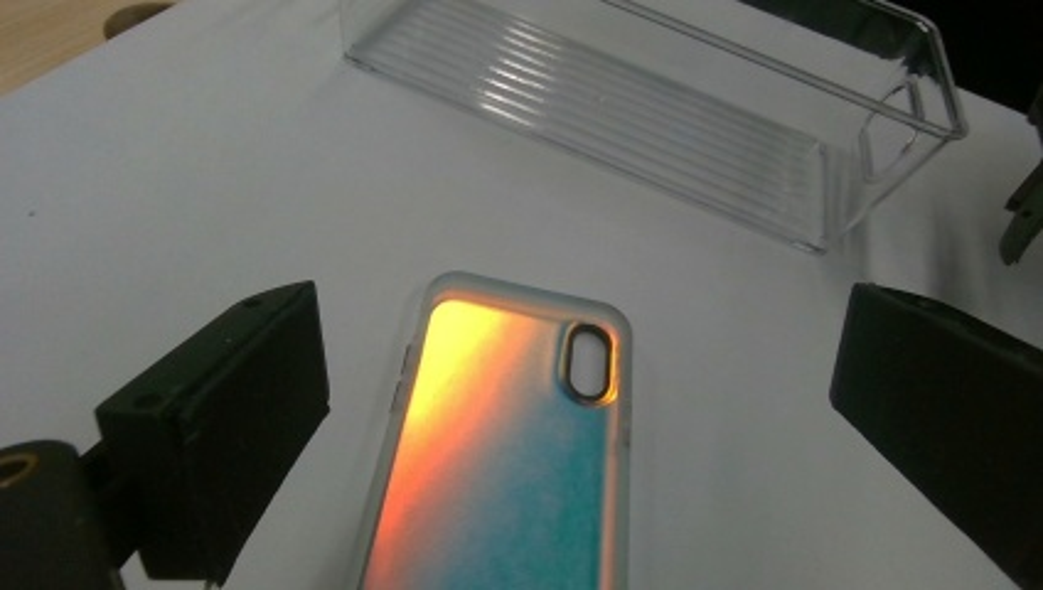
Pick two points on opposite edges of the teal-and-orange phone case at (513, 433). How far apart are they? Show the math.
Physical span ~ 7.8 cm
Edges: (388, 430), (629, 436)
Span in the image = sqrt((629 - 388)**2 + (436 - 430)**2) = 241 px
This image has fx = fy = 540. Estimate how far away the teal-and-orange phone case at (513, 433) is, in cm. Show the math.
Depth = focal length * physical span / span in the image = 540 * 7.8 / 241 = 17.5 cm
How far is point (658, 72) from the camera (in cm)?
30.0
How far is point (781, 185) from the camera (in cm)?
26.8
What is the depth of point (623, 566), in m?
0.16
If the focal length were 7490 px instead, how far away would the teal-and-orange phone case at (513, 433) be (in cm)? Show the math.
Depth = focal length * physical span / span in the image = 7490 * 7.8 / 241 = 242.4 cm
